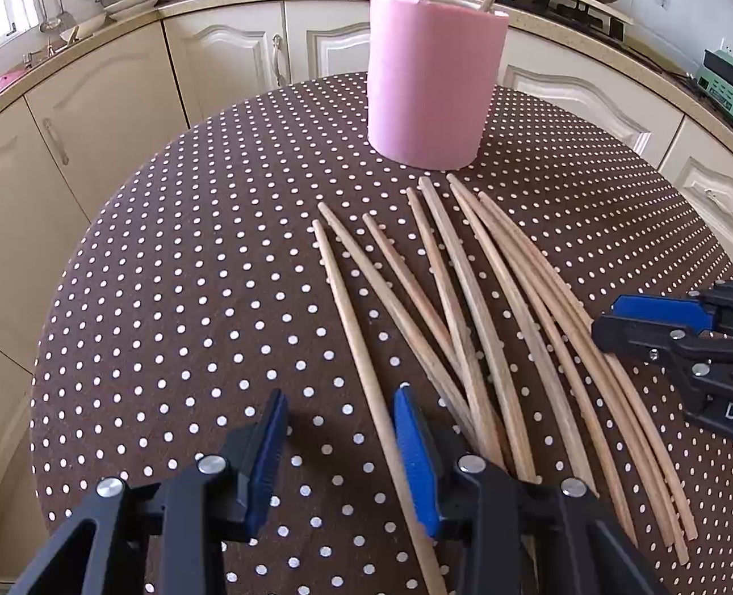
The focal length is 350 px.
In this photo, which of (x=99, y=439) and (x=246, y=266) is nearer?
(x=99, y=439)

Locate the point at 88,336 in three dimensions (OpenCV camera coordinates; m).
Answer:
(-0.149, 0.020, 0.143)

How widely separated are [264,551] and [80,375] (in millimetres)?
125

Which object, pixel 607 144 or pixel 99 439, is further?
pixel 607 144

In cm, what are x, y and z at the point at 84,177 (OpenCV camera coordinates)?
(-72.9, -32.7, 65.2)

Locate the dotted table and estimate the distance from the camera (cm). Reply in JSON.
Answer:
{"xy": [200, 283], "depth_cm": 16.5}

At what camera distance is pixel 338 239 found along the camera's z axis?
0.598ft

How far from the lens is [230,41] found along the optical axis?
652 millimetres

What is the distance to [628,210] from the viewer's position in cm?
22.4

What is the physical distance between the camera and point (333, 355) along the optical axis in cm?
14.7

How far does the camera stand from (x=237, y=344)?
5.80 inches

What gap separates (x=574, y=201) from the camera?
220mm

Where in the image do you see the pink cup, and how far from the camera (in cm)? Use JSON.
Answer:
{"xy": [432, 83], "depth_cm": 16.9}

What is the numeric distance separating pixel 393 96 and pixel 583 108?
57.5cm

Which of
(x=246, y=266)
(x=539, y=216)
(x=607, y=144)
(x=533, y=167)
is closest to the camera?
(x=246, y=266)

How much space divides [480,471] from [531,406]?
0.076 meters

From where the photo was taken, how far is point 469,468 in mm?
77

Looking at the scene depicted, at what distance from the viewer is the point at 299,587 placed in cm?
9.3

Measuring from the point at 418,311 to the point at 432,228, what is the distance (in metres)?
0.056
